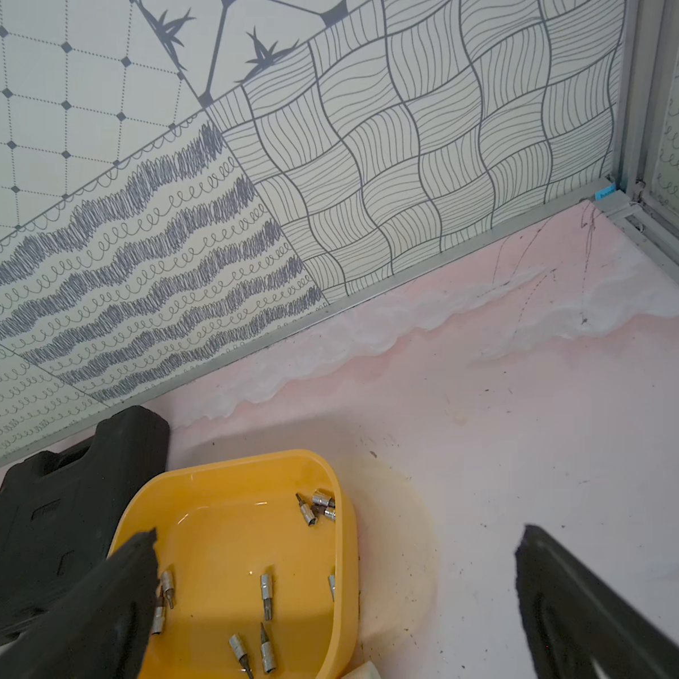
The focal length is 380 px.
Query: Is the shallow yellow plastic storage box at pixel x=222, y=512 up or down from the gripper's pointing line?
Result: Move down.
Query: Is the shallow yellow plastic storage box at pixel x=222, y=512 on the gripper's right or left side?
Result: That's left.
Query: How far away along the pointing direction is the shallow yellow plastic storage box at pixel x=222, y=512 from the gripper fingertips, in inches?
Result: Roughly 8.6 in ahead of the tips.
